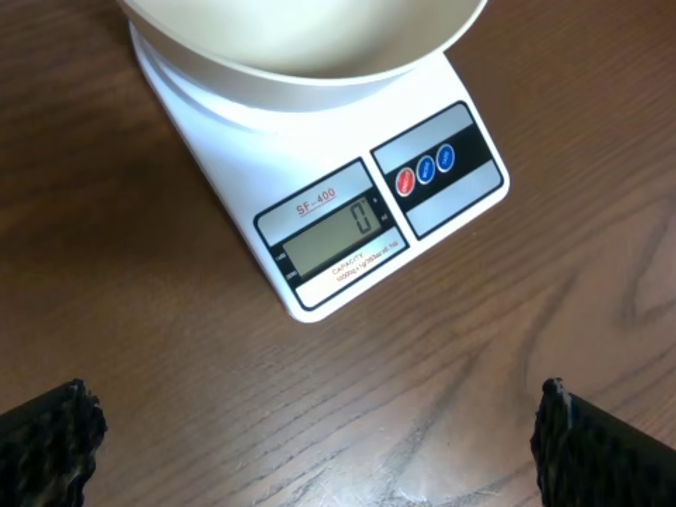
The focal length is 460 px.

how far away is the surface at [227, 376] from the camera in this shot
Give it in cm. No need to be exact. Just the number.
23
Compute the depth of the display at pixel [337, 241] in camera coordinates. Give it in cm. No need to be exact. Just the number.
24
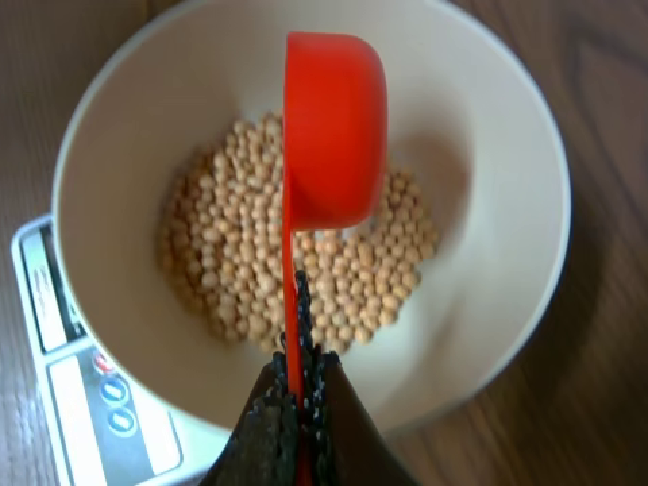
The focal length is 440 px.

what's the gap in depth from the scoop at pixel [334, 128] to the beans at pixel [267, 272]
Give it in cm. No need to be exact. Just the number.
8
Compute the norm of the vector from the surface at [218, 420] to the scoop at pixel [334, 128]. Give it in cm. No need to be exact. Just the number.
9
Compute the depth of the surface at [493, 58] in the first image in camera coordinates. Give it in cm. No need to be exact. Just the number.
30
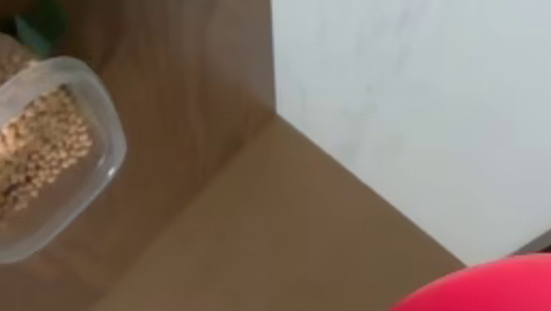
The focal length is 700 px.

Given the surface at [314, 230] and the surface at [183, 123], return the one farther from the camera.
surface at [314, 230]
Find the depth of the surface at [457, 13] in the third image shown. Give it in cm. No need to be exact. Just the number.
50
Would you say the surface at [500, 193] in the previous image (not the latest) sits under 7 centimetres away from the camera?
no
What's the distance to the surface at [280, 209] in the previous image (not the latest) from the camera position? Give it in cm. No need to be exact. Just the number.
20
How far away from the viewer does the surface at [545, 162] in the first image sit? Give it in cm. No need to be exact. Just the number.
30
